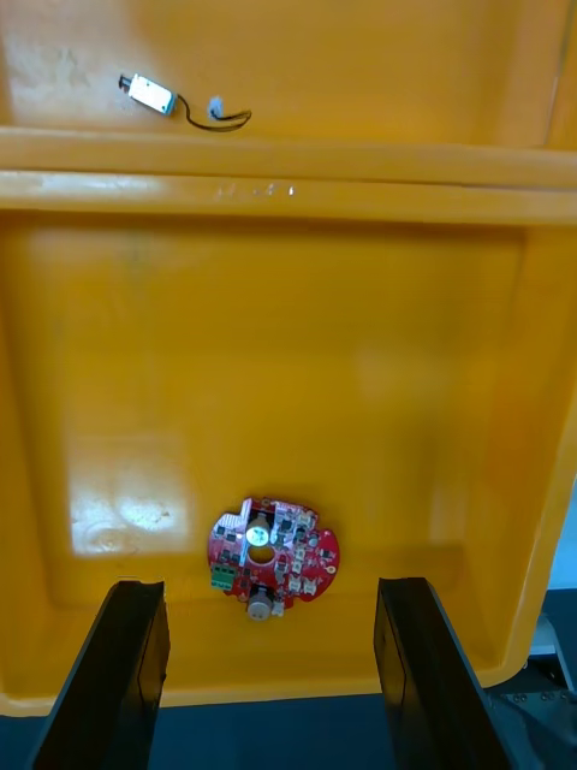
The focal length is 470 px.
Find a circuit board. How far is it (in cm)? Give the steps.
Location: (272, 563)
Edges: (220, 589), (319, 523)
Apparent size = √((319 − 220)² + (589 − 523)²) = 119 px
Physical size ≈ 8.3 cm
Depth = focal length × physical size ÷ apparent size = 470 × 8.3 ÷ 119 = 32.8 cm
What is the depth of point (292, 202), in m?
0.20
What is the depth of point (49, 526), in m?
0.31
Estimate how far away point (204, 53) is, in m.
0.23
